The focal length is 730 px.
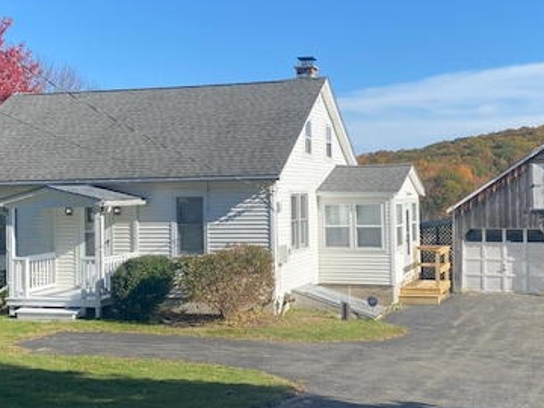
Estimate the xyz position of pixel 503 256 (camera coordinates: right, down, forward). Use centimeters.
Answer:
(758, 170, 2364)

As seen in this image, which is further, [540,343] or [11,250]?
[11,250]

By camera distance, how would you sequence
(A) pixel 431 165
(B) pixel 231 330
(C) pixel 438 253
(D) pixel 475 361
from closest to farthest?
(D) pixel 475 361, (B) pixel 231 330, (C) pixel 438 253, (A) pixel 431 165

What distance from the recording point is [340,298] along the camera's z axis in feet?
63.2

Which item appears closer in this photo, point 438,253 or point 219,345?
point 219,345

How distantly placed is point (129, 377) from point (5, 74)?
19733 millimetres

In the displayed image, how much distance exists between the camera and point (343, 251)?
21403mm

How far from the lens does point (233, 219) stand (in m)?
18.5

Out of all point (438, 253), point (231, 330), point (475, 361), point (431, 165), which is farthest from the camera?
point (431, 165)

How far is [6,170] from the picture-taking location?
20505 mm

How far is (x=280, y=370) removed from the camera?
468 inches

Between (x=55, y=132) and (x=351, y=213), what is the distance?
9240mm

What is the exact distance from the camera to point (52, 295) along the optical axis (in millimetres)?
18607

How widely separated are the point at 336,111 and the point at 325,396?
14.7 meters

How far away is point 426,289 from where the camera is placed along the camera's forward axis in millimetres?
21820

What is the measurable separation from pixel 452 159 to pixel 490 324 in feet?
101

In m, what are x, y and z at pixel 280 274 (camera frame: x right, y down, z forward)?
(0.22, 1.78, 18.57)

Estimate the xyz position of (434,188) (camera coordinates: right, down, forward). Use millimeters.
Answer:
(8531, -836, 37994)

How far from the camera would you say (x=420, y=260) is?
992 inches

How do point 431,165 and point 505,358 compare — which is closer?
point 505,358

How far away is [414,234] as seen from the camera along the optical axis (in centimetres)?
2459

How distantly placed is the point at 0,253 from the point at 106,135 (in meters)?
4.38

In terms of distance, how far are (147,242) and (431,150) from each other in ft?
119
